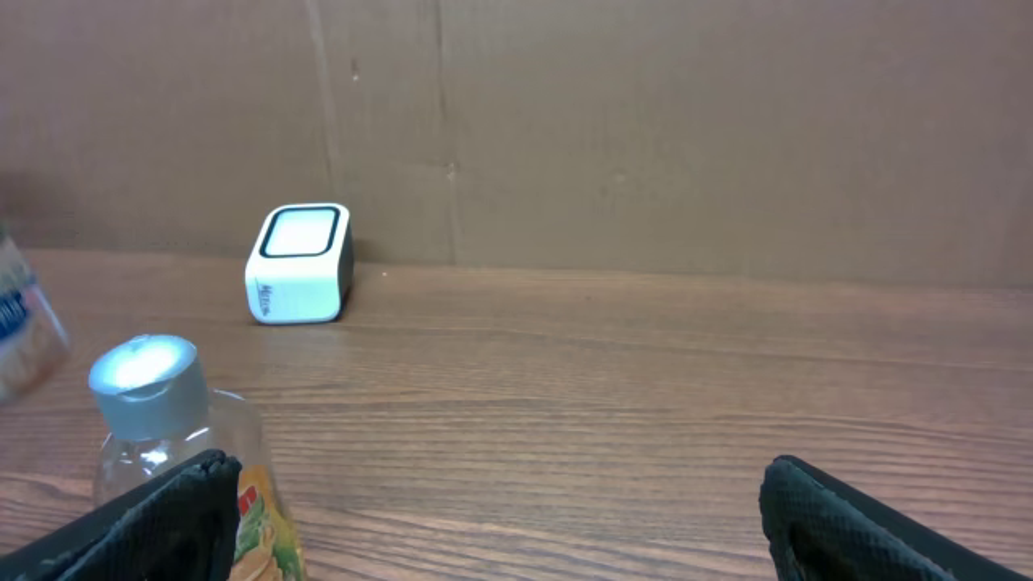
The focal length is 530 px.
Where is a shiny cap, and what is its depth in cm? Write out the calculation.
Location: (149, 386)
Edge pixels: (134, 337), (163, 438)
Size in the image = sqrt((163 - 134)^2 + (438 - 337)^2) = 105 px
Physical size: about 3.7 cm
Distance from the camera = focal length * physical size / size in the image = 530 * 3.7 / 105 = 18.7 cm
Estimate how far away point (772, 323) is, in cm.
51.2
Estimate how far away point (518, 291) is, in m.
0.585
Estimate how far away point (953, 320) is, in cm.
51.1
